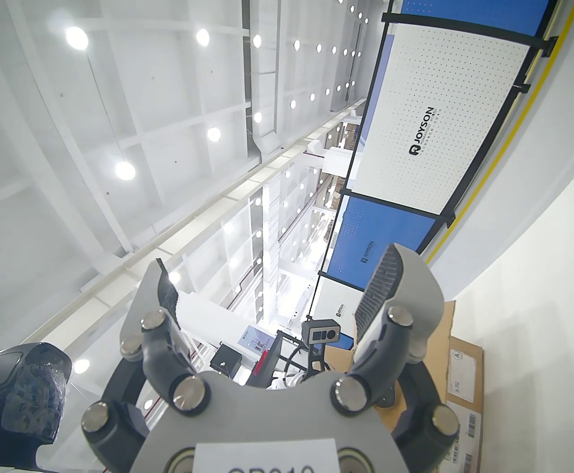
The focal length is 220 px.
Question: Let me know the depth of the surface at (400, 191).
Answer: 221.2 centimetres

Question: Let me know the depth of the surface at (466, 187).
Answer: 192.3 centimetres

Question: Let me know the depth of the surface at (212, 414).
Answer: 6.3 centimetres

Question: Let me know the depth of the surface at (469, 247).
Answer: 163.7 centimetres

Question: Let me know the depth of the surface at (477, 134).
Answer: 166.2 centimetres

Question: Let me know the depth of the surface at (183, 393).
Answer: 6.6 centimetres

